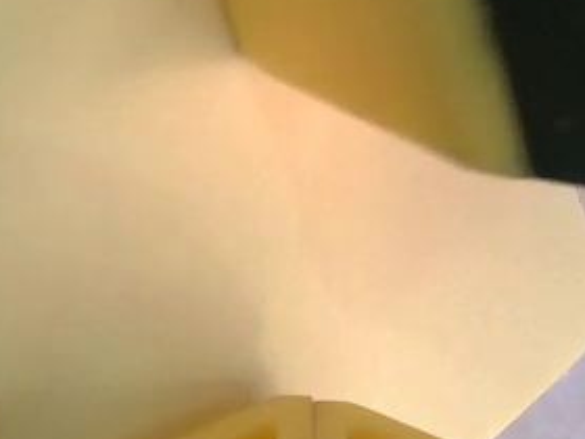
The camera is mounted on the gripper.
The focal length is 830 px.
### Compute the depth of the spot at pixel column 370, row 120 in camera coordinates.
I'd say 7.6 cm.

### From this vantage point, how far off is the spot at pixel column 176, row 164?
Roughly 9.4 cm.

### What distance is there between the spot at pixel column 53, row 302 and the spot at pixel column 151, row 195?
It comes to 1.6 cm.

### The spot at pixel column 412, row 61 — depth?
Somewhere near 6.6 cm.

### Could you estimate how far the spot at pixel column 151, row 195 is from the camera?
Its depth is about 9.2 cm.

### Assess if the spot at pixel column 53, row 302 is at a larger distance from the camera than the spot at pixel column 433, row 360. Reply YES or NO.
NO

